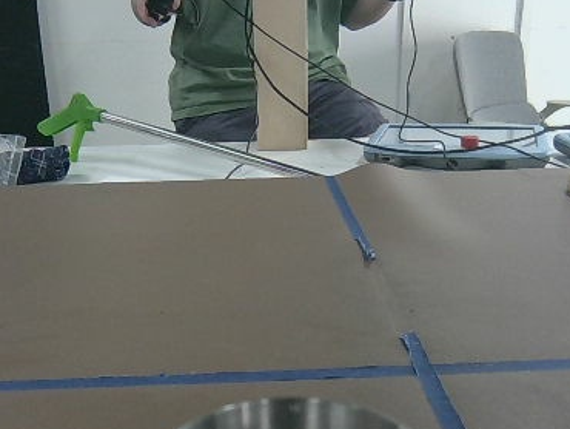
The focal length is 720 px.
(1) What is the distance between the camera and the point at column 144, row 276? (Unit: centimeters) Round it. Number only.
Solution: 49
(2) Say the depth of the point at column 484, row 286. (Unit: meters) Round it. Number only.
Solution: 0.47
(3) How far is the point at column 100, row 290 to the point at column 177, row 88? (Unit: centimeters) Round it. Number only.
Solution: 127
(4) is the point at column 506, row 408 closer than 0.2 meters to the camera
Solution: No
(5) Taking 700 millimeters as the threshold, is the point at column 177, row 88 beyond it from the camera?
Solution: Yes
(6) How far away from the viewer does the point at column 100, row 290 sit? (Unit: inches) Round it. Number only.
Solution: 18
